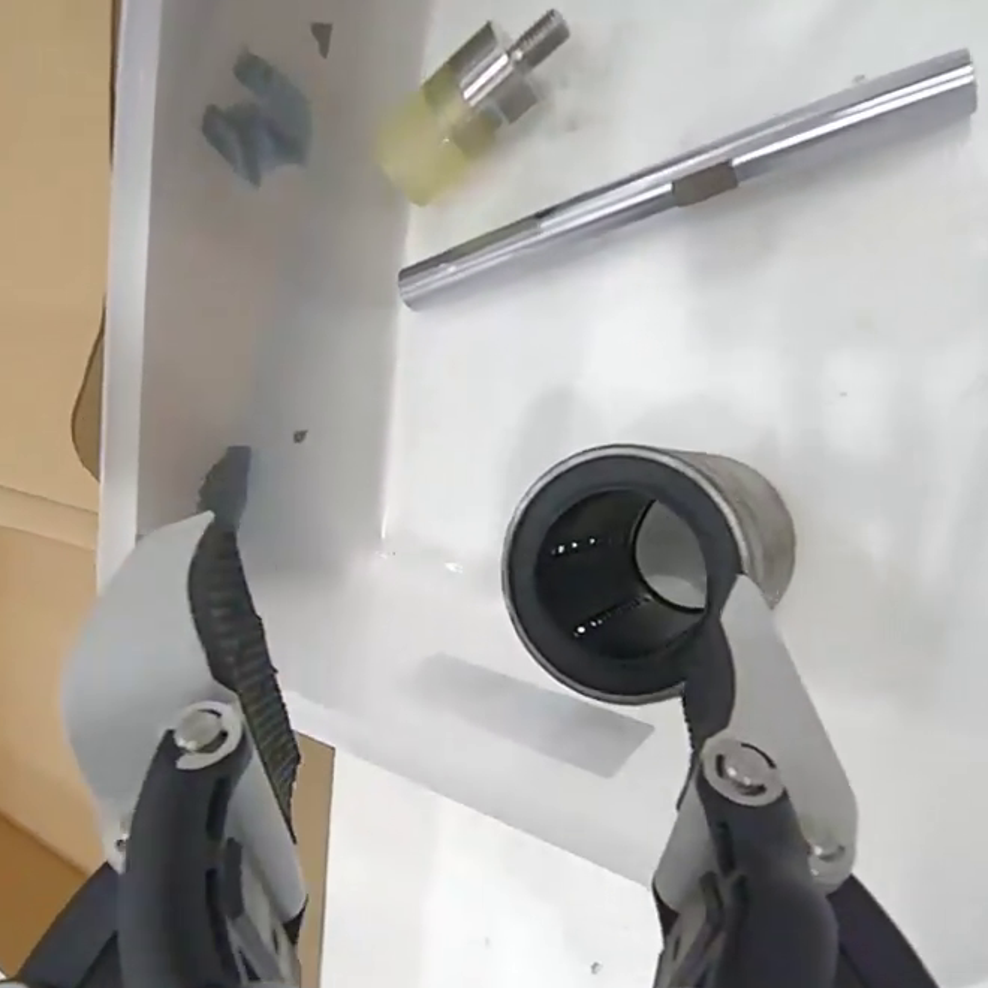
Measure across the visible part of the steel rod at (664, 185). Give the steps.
Real size ≈ 15.1 cm
Edge pixels: (399, 279), (975, 77)
Size in the image = √((975 − 399)² + (279 − 77)²) = 610 px
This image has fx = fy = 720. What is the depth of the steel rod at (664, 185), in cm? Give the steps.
Distance from the camera = focal length × real size / size in the image = 720 × 15.1 / 610 = 17.8 cm
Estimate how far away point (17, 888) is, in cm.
37.1
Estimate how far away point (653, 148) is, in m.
0.188
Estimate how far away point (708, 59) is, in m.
0.178
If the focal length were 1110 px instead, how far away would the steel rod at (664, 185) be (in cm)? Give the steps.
Distance from the camera = focal length × real size / size in the image = 1110 × 15.1 / 610 = 27.5 cm
